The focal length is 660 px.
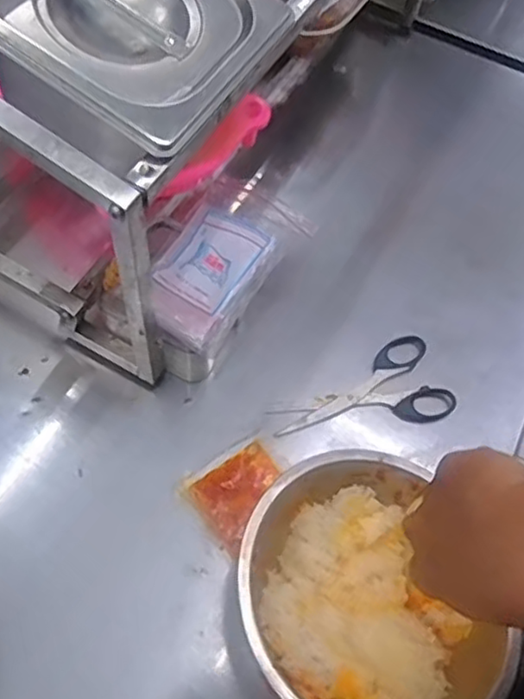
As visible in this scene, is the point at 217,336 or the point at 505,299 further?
the point at 505,299

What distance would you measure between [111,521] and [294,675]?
0.169 metres

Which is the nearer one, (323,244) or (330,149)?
(323,244)

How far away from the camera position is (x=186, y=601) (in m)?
0.479

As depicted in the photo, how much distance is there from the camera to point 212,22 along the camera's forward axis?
415mm

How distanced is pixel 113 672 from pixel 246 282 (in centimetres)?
28.9

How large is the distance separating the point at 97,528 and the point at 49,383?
0.416ft

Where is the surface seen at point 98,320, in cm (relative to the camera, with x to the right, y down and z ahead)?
(-13.6, -2.5, 54.3)

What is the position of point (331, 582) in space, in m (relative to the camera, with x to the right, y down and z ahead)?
(0.046, 0.158, 0.462)

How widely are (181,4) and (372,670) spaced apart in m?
0.446

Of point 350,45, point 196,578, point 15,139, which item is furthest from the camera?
point 350,45

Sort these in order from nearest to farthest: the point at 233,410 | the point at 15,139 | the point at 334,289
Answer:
the point at 15,139
the point at 233,410
the point at 334,289

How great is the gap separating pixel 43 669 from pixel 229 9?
0.462 m

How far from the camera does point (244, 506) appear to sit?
0.503 meters

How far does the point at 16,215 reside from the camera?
61.6 cm

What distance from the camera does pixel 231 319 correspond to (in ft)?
1.619

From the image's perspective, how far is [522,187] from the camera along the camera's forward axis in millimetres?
767

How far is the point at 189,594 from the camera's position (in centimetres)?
48.1

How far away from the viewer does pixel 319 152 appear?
0.826 meters

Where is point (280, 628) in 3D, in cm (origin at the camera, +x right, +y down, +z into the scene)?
(1.2, 17.9, 43.9)

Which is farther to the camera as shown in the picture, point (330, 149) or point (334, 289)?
point (330, 149)

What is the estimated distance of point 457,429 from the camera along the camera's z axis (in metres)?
0.558

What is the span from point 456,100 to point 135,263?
568 millimetres
